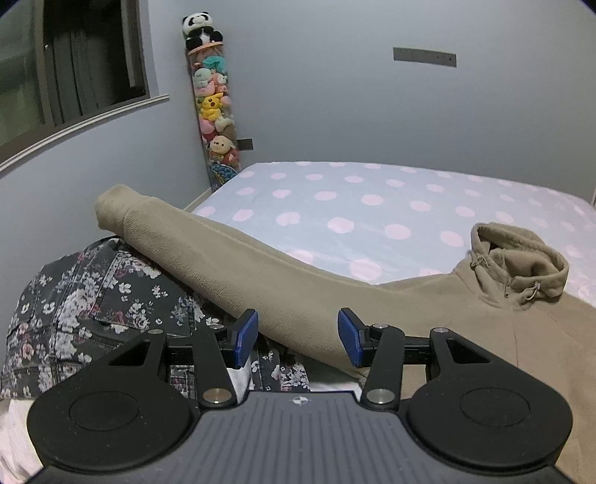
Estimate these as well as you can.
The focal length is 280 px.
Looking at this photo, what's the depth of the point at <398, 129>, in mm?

Roughly 1558 mm.

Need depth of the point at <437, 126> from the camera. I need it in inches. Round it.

Roughly 57 in.

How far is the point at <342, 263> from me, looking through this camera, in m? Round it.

Roughly 0.61 m.

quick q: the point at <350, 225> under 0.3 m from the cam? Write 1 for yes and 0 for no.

0

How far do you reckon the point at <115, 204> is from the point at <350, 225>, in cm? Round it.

Roughly 57 cm.

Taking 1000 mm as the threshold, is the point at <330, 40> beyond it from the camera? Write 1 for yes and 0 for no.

1

